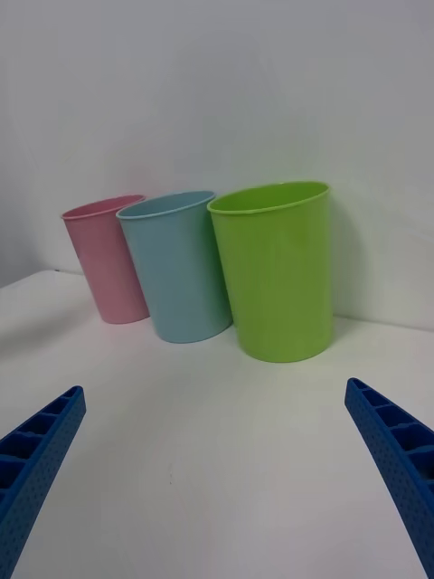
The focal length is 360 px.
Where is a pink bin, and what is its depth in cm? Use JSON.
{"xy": [109, 258], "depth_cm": 64.1}
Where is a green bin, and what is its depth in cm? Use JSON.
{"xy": [278, 270], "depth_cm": 44.0}
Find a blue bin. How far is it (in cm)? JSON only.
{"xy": [178, 267], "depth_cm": 53.6}
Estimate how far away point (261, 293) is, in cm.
46.3
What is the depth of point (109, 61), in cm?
63.3
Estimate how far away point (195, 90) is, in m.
0.557
